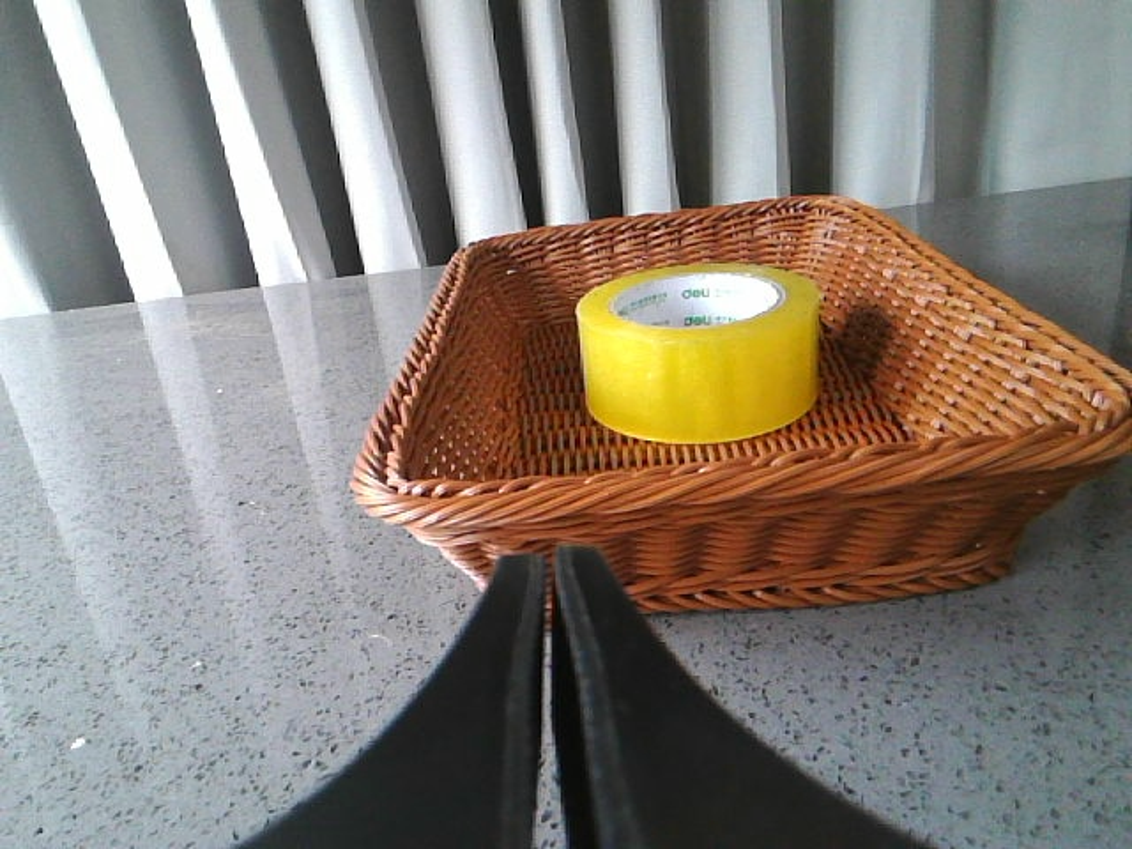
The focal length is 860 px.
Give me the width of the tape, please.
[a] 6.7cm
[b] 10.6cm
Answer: [b]
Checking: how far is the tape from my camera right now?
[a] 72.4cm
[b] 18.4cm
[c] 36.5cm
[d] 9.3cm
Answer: [c]
